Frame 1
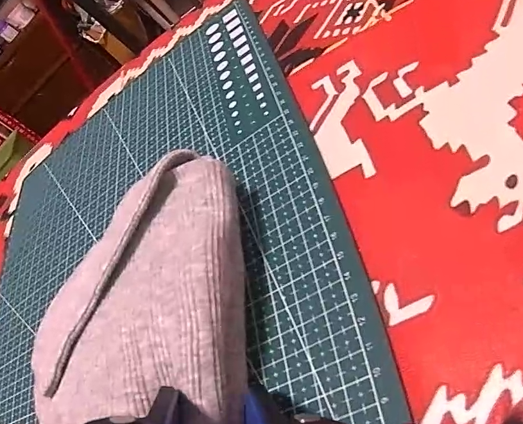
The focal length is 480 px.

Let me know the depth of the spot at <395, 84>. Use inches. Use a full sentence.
The depth at the spot at <395, 84> is 8.7 in.
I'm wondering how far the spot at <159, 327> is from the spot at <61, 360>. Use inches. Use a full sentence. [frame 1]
Going straight from the spot at <61, 360> to the spot at <159, 327> covers 2.3 in.
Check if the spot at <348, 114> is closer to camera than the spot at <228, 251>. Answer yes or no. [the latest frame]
No.
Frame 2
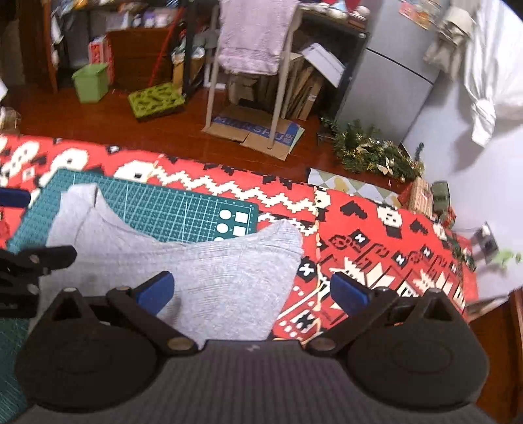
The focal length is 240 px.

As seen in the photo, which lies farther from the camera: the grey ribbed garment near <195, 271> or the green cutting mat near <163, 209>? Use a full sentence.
From the camera's viewpoint, the farther of the grey ribbed garment near <195, 271> and the green cutting mat near <163, 209> is the green cutting mat.
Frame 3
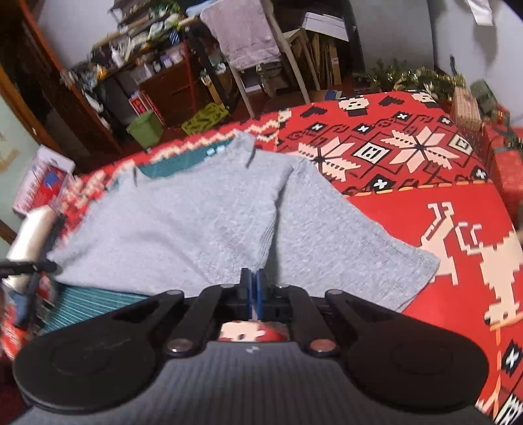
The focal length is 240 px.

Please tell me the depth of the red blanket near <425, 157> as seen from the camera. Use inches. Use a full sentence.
Seen from the camera, the red blanket near <425, 157> lies at a depth of 9.0 in.
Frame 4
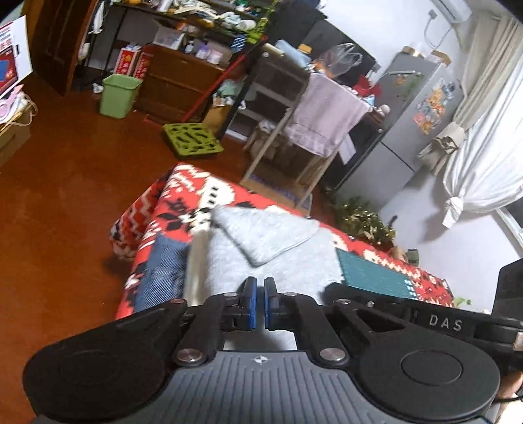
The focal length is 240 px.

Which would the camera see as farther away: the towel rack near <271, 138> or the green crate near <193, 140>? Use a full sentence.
From the camera's viewpoint, the farther of the towel rack near <271, 138> and the green crate near <193, 140> is the green crate.
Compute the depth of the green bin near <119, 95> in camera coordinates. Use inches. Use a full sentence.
Relative to the camera, the green bin near <119, 95> sits at a depth of 45.6 in.
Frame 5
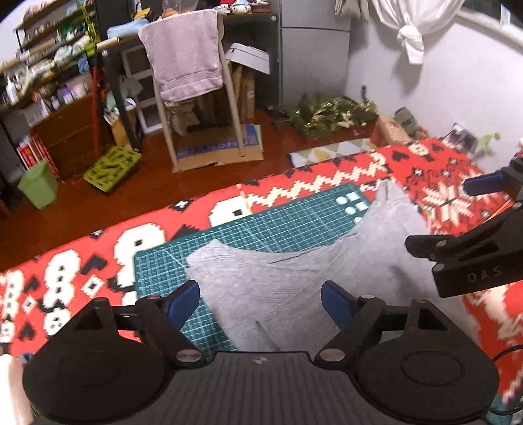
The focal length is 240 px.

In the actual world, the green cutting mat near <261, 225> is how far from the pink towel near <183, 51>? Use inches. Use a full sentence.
The green cutting mat near <261, 225> and the pink towel near <183, 51> are 34.0 in apart.
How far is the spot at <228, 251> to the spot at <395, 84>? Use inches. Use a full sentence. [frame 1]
The actual distance between the spot at <228, 251> and the spot at <395, 84> is close to 4.6 in.
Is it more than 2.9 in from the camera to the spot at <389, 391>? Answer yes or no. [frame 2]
No.
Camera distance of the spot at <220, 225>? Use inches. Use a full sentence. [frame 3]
Seen from the camera, the spot at <220, 225> lies at a depth of 10.6 in.
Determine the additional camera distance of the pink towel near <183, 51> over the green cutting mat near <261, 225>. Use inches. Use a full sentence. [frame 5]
Relative to the green cutting mat near <261, 225>, the pink towel near <183, 51> is further back by 17.5 in.
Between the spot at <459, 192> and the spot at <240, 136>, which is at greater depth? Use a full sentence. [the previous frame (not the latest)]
Between the spot at <459, 192> and the spot at <240, 136>, the more distant from the lens is the spot at <240, 136>.
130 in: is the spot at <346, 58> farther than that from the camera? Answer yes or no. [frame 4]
No.
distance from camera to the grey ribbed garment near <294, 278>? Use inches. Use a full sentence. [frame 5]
The camera is separated from the grey ribbed garment near <294, 278> by 8.5 in.
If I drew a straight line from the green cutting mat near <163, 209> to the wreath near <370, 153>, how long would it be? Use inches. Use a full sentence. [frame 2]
The distance separating the green cutting mat near <163, 209> and the wreath near <370, 153> is roughly 52.5 in.
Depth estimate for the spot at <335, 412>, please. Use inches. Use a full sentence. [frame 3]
The photo places the spot at <335, 412> at a depth of 1.3 in.
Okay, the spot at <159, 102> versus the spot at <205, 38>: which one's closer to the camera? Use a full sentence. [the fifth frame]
Out of the spot at <159, 102> and the spot at <205, 38>, closest to the camera is the spot at <205, 38>.
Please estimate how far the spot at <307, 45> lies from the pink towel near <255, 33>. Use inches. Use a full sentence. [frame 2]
The spot at <307, 45> and the pink towel near <255, 33> sit about 23.5 in from each other.
